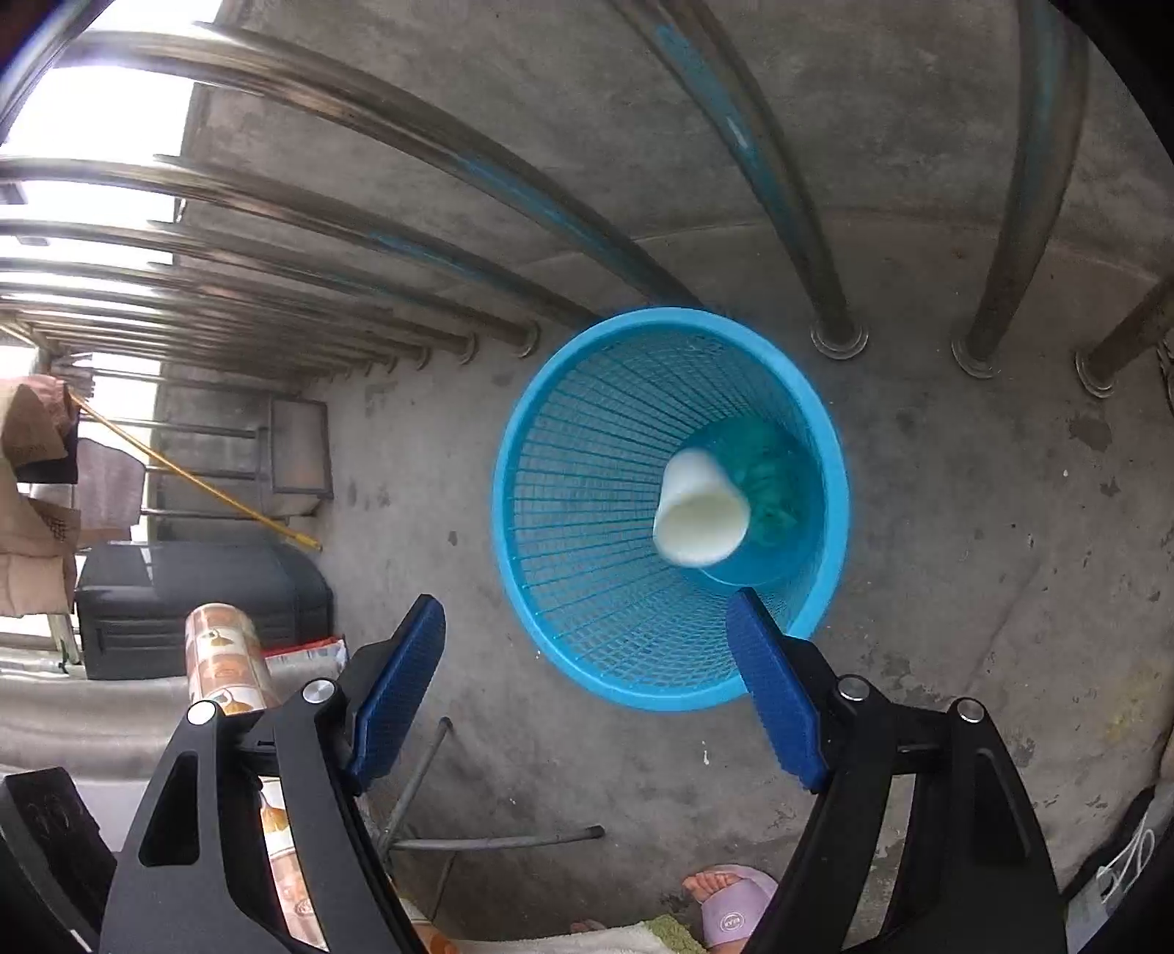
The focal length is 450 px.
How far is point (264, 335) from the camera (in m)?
0.736
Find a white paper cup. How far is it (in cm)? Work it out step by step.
Pixel: (703, 514)
Edges: (692, 567), (714, 460)
Size in the image = sqrt((714 - 692)**2 + (567 - 460)**2) = 109 px
Actual size ~ 9.8 cm
Depth = focal length * actual size / size in the image = 450 * 9.8 / 109 = 40.5 cm
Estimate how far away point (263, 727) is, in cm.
6.2
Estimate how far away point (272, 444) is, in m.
1.041
